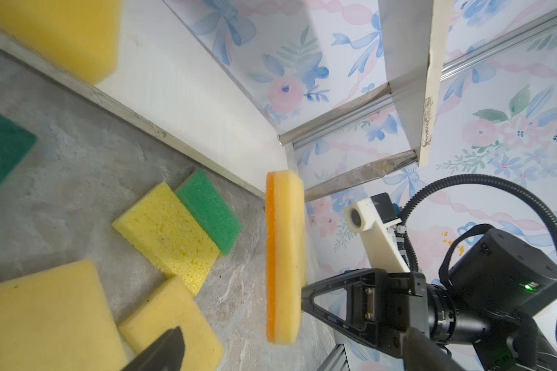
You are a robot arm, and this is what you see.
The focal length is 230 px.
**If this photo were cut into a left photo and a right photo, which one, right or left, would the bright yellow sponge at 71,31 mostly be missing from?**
right

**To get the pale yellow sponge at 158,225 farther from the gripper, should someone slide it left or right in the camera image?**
left

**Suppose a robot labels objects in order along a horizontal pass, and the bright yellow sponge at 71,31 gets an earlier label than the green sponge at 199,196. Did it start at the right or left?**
left

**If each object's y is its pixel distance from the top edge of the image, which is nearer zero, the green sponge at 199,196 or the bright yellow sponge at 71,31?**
the bright yellow sponge

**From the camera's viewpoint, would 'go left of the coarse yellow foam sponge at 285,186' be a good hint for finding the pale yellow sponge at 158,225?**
yes

